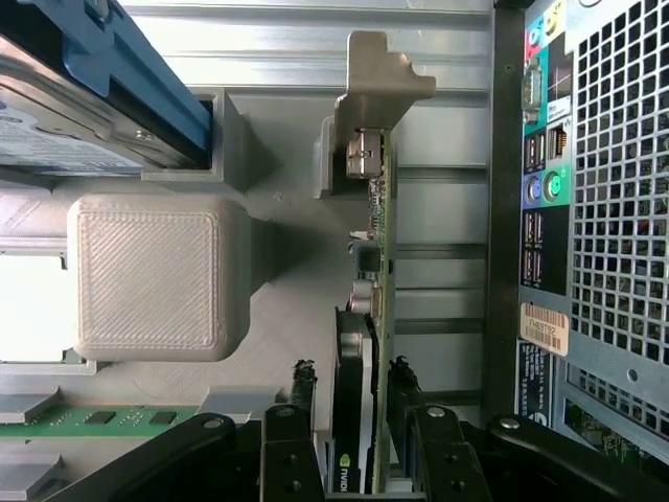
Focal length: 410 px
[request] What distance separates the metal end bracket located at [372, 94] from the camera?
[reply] about 88 mm
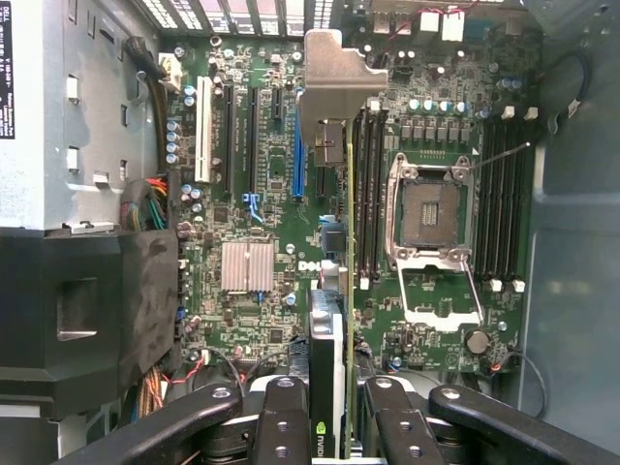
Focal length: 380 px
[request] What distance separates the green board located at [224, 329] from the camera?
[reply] about 338 mm
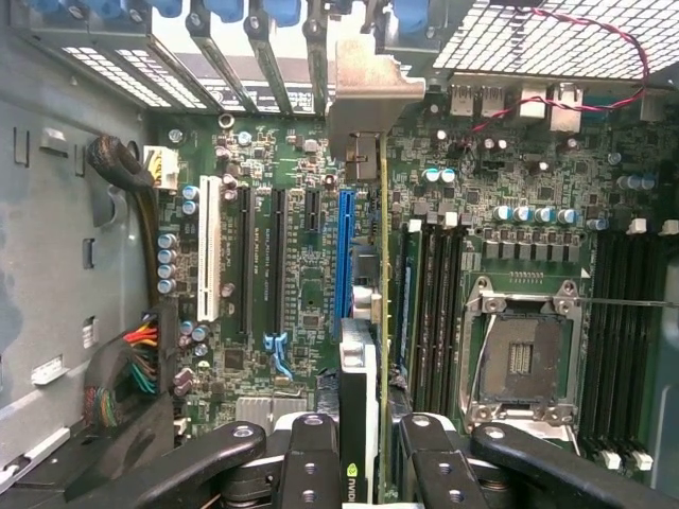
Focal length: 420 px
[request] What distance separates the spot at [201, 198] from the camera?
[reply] about 244 mm
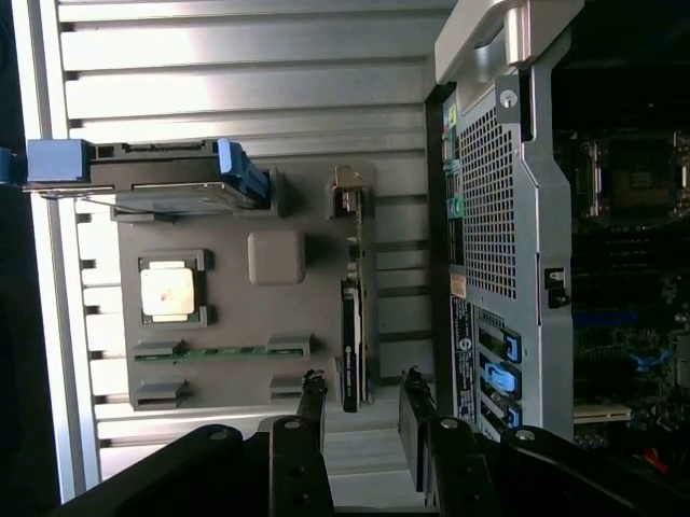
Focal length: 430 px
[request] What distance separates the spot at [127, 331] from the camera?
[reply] about 359 mm
